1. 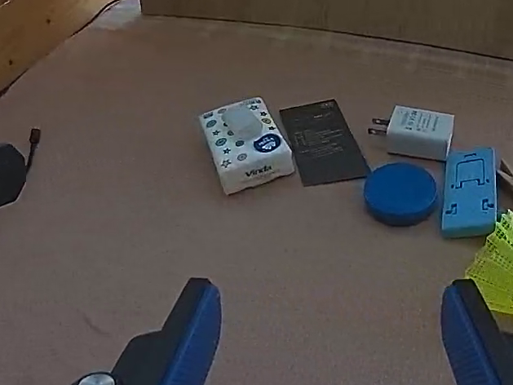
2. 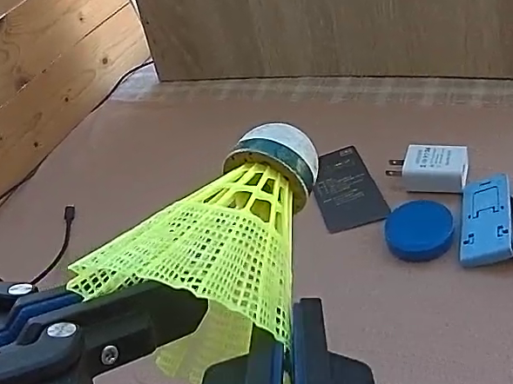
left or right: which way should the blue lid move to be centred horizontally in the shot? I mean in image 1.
left
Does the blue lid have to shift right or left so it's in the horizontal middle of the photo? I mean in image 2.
left
